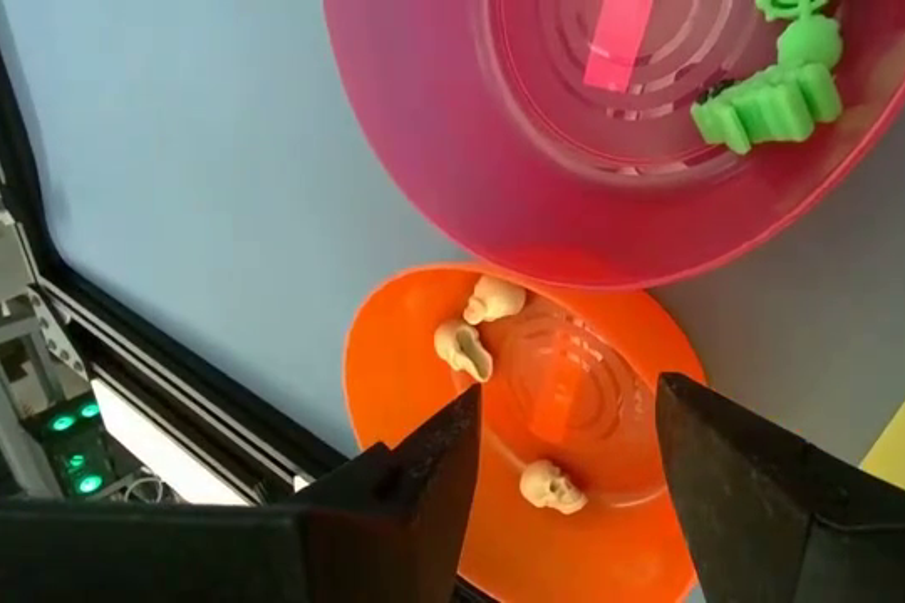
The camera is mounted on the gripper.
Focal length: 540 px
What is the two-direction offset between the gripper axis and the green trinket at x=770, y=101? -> 38 millimetres to the right, 57 millimetres up.
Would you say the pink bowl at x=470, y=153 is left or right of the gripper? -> Left.
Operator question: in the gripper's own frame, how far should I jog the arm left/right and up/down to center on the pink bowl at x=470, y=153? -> 20 millimetres to the left, 44 millimetres up.
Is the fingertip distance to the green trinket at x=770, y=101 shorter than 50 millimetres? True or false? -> False.
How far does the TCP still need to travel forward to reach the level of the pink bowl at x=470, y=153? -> 55 millimetres.
